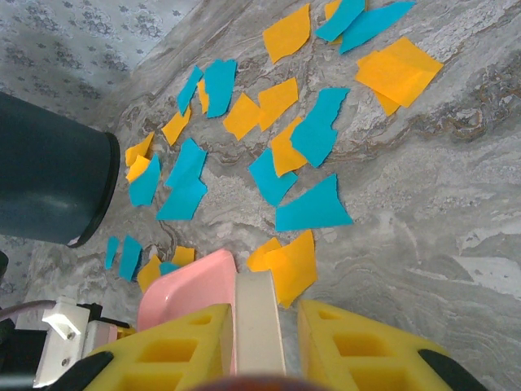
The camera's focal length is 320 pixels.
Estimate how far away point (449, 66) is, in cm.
23.0
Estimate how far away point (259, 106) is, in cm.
35.7
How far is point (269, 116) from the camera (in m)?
0.343
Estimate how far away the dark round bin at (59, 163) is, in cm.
54.3
